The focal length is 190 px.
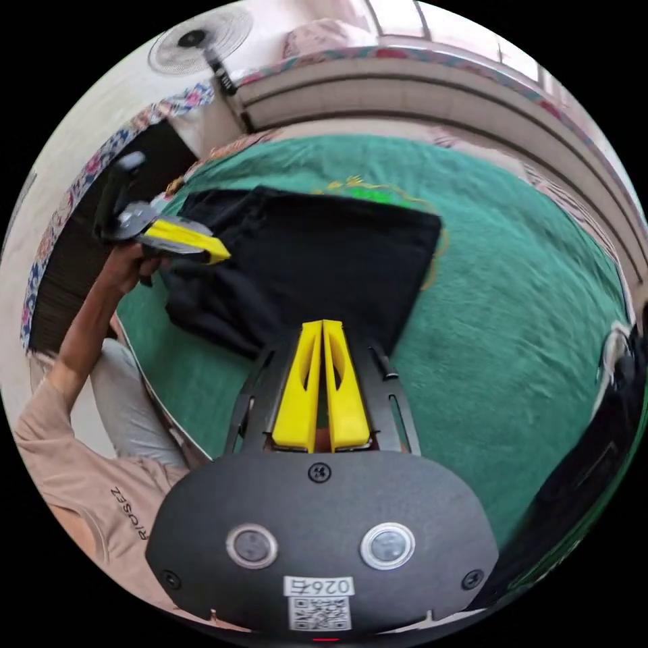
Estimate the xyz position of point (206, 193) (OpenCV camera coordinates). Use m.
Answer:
(-0.834, -0.977, 0.986)

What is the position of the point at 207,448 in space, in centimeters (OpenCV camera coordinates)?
(-47.7, 48.7, 60.6)

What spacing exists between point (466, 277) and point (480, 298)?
0.282 feet

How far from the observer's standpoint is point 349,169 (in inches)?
31.43

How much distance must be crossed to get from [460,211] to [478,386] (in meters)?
0.698

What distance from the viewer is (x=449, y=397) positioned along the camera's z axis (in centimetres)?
45.4

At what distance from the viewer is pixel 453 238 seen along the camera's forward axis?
0.564 m

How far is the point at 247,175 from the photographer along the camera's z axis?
110.5 cm

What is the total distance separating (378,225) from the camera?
1.942 ft

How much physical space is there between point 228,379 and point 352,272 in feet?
1.962

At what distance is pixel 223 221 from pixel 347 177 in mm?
683

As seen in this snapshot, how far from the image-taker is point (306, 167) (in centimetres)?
90.9

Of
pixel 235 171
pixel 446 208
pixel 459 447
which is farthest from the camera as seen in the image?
pixel 235 171

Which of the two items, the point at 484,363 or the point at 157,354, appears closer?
the point at 484,363

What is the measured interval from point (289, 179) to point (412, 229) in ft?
2.804

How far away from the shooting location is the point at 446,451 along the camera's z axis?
41.1 cm

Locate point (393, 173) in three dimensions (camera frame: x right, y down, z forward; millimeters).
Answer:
(358, -791, 720)

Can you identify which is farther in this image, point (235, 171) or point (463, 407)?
point (235, 171)

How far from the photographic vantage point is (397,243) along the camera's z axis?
0.565 m

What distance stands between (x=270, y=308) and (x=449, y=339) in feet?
1.960

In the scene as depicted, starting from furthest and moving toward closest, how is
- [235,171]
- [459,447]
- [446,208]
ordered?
[235,171]
[446,208]
[459,447]

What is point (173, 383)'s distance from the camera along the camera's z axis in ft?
2.343
